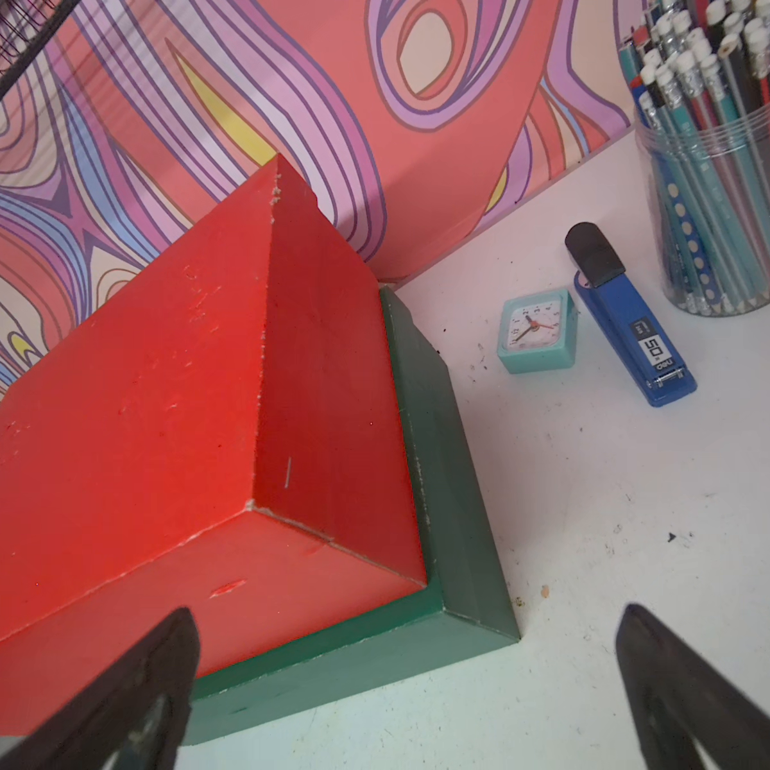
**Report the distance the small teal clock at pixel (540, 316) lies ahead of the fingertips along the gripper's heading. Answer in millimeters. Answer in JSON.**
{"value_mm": 313}

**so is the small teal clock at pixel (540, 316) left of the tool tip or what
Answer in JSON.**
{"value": false}

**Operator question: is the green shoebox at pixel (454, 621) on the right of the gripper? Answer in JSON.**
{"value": true}

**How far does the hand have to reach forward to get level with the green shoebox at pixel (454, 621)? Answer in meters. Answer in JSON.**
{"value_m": 0.088}

